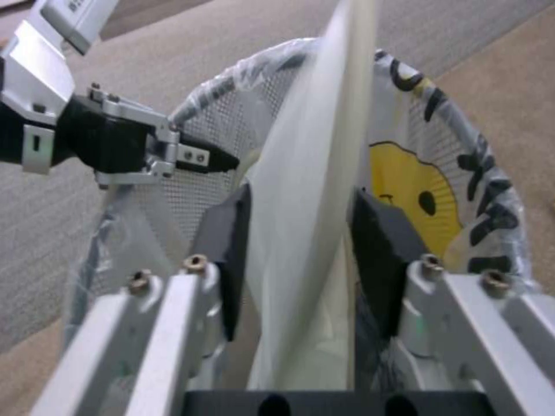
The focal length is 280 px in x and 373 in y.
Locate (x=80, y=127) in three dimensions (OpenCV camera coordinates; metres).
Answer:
(-0.119, -0.035, 0.167)

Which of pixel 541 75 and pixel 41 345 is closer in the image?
pixel 41 345

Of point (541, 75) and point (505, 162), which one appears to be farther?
point (541, 75)

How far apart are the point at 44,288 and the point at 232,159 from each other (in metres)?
0.652

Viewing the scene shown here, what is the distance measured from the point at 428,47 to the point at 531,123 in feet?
1.513

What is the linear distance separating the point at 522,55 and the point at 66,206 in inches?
53.47

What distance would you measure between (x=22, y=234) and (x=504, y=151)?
120.3cm

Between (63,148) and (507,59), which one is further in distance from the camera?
(507,59)

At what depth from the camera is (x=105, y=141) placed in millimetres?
171

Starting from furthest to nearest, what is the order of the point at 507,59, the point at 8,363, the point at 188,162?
the point at 507,59 > the point at 8,363 > the point at 188,162

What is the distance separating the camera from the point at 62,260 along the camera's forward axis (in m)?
0.670

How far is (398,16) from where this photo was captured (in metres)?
1.259

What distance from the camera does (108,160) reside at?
0.176m

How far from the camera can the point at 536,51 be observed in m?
0.820

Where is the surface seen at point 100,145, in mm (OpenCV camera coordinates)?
(-110, -28, 171)

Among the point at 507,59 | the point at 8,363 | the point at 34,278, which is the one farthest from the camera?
the point at 507,59

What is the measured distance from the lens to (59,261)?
0.668 meters

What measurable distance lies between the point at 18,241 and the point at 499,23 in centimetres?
161.0

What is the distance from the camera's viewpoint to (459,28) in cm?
103.9

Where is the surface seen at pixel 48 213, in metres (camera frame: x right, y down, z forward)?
(-0.639, 0.016, 0.770)

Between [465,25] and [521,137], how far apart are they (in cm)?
62.8

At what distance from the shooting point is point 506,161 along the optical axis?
56.8 cm

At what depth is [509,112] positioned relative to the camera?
667 mm
